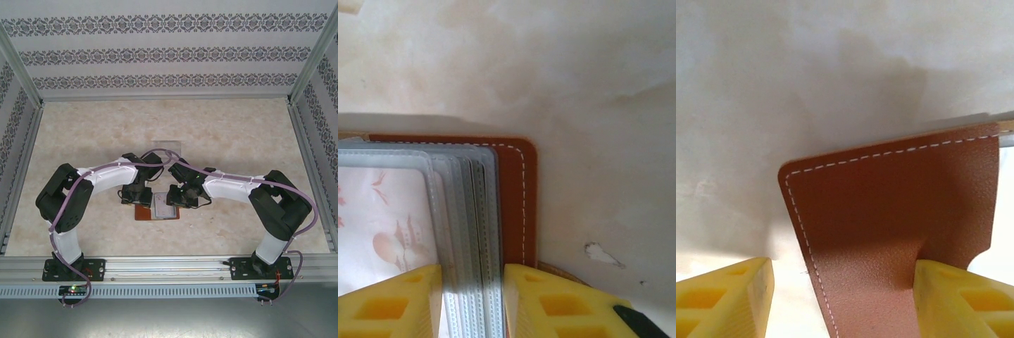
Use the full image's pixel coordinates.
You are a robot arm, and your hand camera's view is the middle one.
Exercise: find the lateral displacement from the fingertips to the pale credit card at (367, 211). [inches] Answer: 1.5 inches to the left.
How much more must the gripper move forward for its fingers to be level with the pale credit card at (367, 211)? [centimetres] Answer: 1.3 centimetres.
